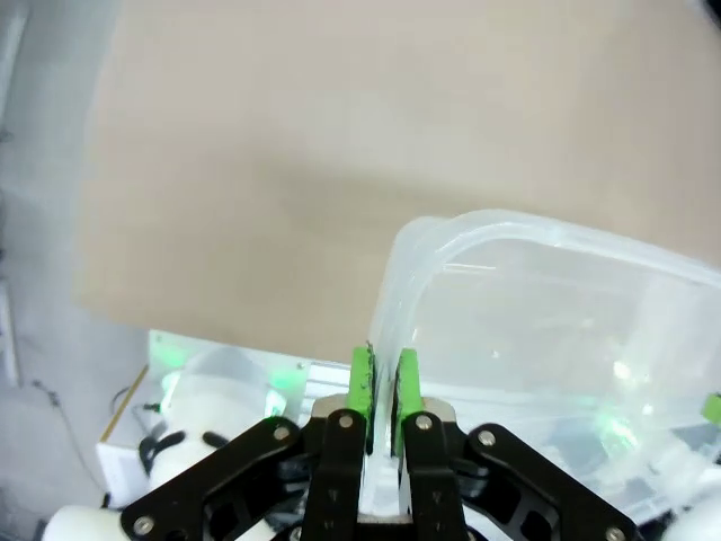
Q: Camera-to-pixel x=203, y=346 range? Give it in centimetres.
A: Roughly 53.4cm from the viewpoint.
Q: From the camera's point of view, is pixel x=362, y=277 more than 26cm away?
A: Yep.
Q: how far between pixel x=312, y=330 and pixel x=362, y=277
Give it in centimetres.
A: Somewhere around 7.7cm.
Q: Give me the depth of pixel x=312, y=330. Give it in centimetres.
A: Roughly 42.2cm from the viewpoint.
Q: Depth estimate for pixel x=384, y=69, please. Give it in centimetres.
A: I'd say 34.8cm.
